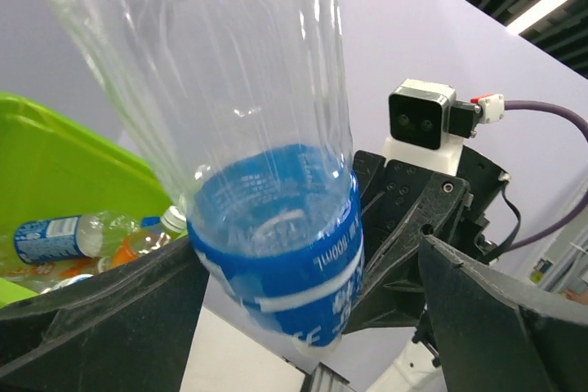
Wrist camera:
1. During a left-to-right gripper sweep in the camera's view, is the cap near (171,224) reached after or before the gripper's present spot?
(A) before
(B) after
A
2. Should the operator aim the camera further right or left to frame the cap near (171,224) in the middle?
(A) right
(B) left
B
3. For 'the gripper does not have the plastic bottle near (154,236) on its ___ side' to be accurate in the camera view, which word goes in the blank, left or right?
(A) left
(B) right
B
